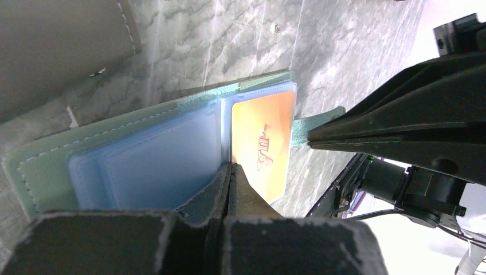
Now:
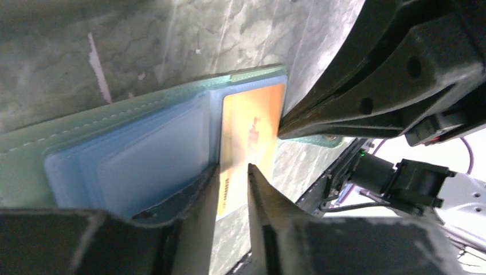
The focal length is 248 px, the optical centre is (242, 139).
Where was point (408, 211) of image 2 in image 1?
[424, 218]
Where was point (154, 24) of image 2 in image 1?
[132, 84]
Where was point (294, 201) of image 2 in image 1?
[302, 217]
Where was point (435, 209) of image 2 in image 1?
[455, 217]
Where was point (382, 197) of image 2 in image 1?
[395, 204]
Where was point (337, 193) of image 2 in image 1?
[347, 203]
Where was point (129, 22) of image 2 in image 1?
[106, 88]
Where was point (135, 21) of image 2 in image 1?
[113, 86]
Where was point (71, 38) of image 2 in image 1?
[50, 115]
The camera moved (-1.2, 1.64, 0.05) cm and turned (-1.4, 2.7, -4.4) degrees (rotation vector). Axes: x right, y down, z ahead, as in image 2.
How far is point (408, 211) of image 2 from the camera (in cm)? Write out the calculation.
Match in image 1: (424, 218)
Lens distortion: small
With the camera's turn undone = (424, 218) rotated by (1.4, -2.7, 4.4) degrees = (399, 222)
Parallax in y = 222 − 211 = 11 px
Pixels from centre = 222 − 139 = 83 px
Depth = (focal length × move down − pixels from centre × move ahead) / parallax = (248 × 1.64 − 83 × 0.05) / 11 = (406.72 − 4.15) / 11 = 402.57 / 11 = 36.6 cm
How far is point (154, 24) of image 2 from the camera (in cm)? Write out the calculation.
Match in image 1: (132, 84)
Lens distortion: small
With the camera's turn undone = (132, 84) rotated by (1.4, -2.7, 4.4) degrees = (122, 67)
Parallax in y = 67 − 24 = 43 px
Pixels from centre = 67 − 139 = -72 px
Depth = (focal length × move down − pixels from centre × move ahead) / parallax = (248 × 1.64 − (-72) × 0.05) / 43 = (406.72 − (-3.6)) / 43 = 410.32 / 43 = 9.5 cm
